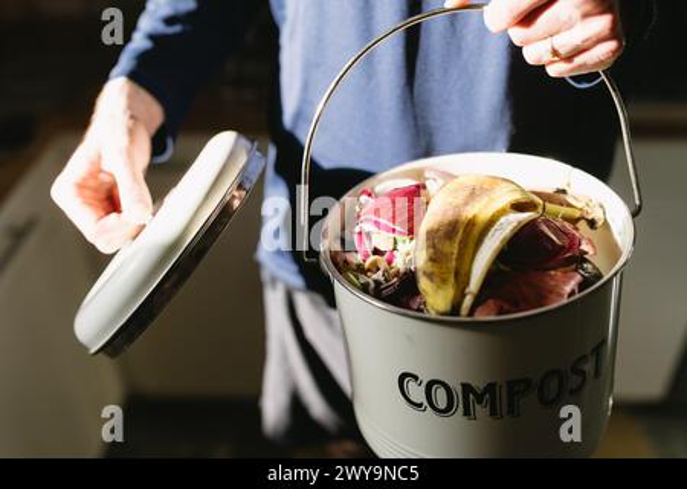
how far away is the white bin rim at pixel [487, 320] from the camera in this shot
approx. 69.3cm
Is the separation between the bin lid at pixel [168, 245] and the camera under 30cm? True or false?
false
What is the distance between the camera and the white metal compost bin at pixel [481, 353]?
approx. 71.5cm
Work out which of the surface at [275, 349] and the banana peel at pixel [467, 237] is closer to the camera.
the banana peel at pixel [467, 237]
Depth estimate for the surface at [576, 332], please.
approx. 72.2cm
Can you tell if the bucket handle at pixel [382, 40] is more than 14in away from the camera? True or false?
true
